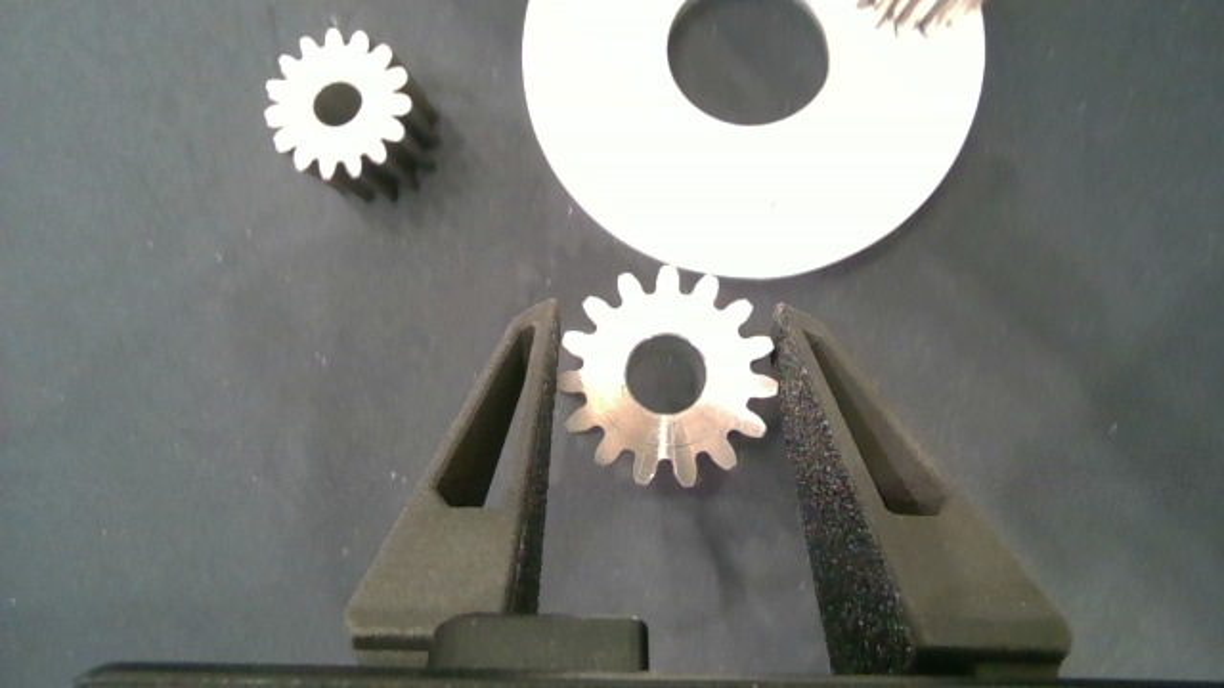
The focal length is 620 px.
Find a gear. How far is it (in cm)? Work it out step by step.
Location: (664, 314)
Opposite edges: (664, 460), (673, 267)
Span in pixels = √((673 - 664)² + (460 - 267)²) = 193 px
Real span ≈ 3.7 cm
Distance from the camera = focal length × real span / span in pixels = 620 × 3.7 / 193 = 11.9 cm
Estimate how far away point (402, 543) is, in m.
0.071
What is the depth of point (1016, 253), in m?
0.187
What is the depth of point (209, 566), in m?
0.192
